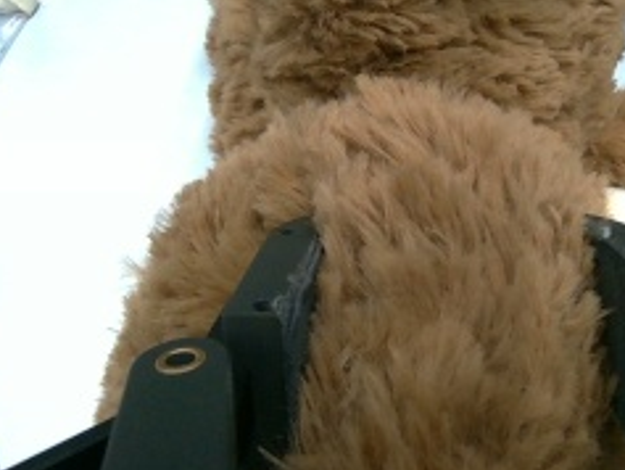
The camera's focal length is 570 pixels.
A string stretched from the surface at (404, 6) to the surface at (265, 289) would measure 8.4 centimetres.
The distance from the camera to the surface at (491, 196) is 8.9 centimetres.
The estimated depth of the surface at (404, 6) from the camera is 13.0 centimetres.
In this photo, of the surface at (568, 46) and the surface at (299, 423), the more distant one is the surface at (568, 46).
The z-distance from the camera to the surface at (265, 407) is 7.7 centimetres.
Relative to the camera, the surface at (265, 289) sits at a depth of 8.0 centimetres.
